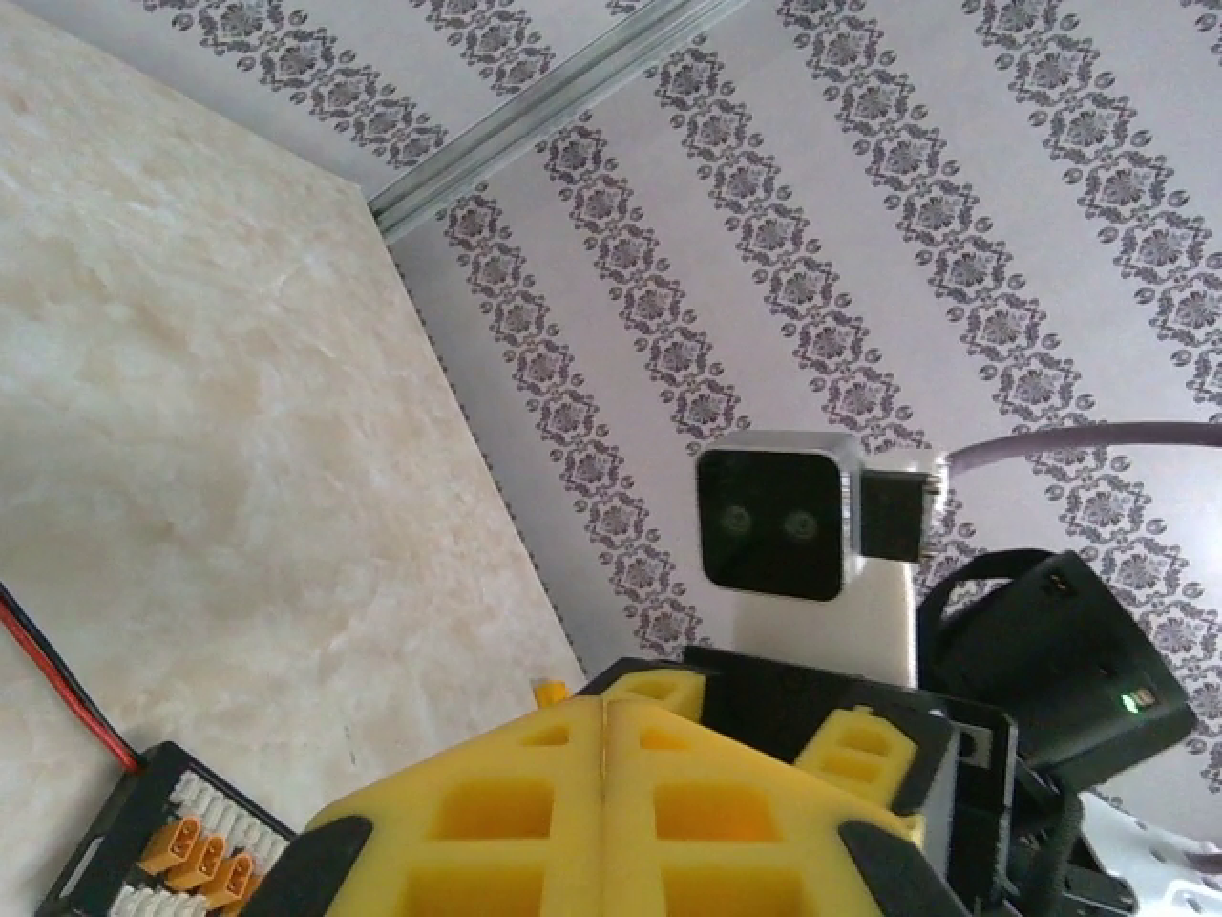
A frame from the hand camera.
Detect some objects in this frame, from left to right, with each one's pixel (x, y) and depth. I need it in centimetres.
black power distribution board: [172, 837], 27.3 cm
silver black camera: [779, 512], 19.4 cm

